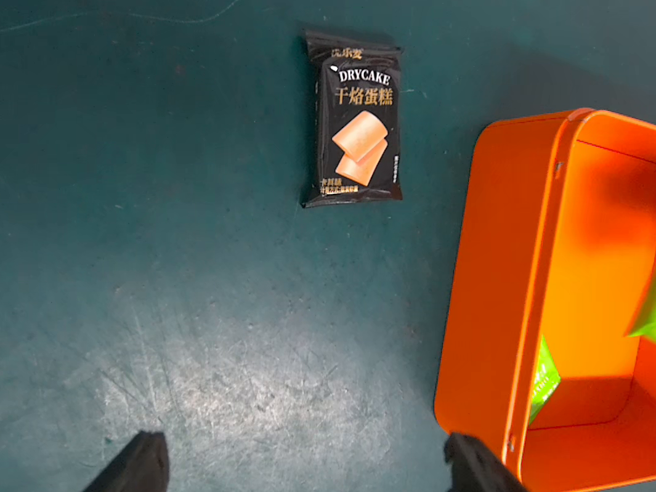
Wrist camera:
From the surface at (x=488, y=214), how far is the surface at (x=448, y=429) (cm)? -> Close to 11.8 cm.
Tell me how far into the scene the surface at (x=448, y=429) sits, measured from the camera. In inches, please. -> Approximately 9.7 in.
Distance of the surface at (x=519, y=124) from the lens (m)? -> That's 0.220 m.
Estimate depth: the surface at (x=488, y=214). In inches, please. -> Roughly 9.0 in from the viewpoint.
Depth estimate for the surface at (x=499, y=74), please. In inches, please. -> Somewhere near 9.5 in.
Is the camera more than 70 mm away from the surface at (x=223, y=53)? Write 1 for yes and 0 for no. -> 1
